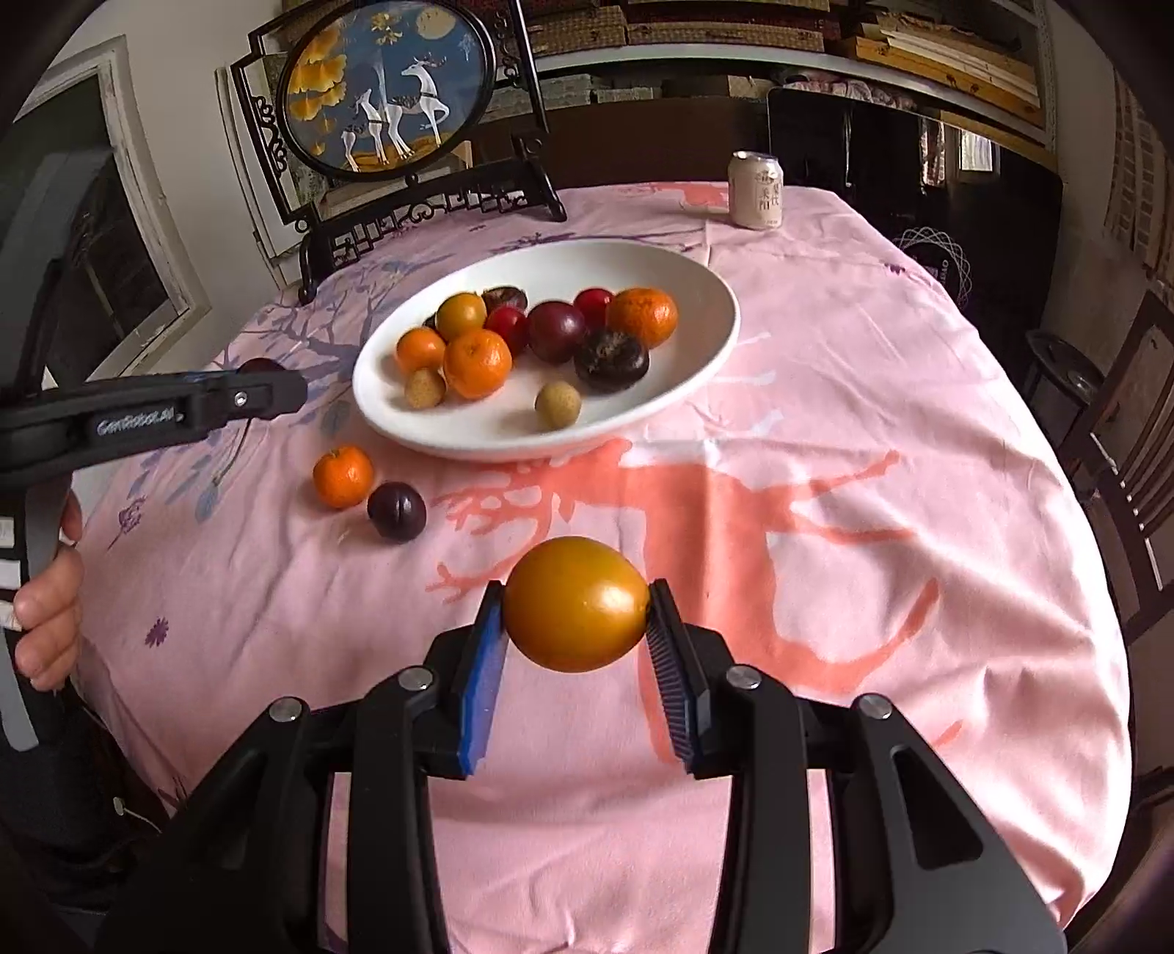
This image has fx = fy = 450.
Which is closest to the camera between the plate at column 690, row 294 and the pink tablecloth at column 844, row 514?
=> the pink tablecloth
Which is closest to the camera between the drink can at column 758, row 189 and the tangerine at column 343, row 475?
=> the tangerine
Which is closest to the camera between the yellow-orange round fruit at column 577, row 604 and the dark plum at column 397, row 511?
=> the yellow-orange round fruit
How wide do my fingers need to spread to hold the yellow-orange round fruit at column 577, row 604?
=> 3.6 cm
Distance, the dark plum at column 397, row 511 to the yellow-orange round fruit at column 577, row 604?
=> 12.7 cm
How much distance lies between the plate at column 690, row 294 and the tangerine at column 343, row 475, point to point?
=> 25.1 cm
